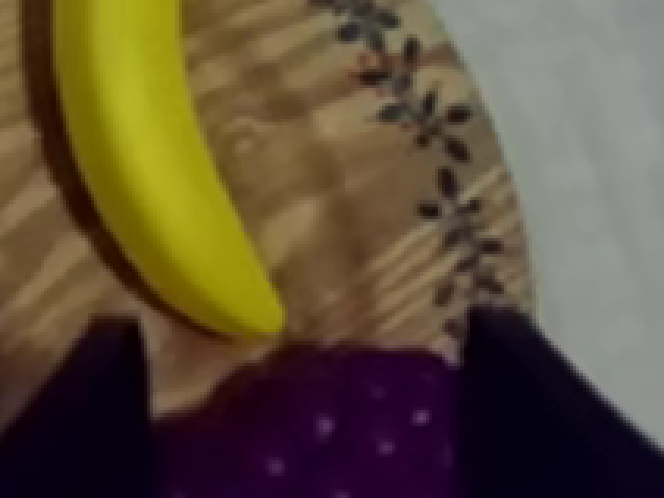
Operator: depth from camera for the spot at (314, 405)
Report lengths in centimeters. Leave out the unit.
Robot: 30.7
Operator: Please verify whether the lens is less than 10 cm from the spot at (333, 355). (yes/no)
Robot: No.
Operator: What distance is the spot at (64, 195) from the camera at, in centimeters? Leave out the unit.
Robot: 32.7
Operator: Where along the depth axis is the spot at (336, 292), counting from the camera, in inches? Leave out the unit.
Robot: 13.9
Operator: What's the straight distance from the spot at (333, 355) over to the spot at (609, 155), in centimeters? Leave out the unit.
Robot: 13.3
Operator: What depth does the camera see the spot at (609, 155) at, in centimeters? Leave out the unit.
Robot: 39.6
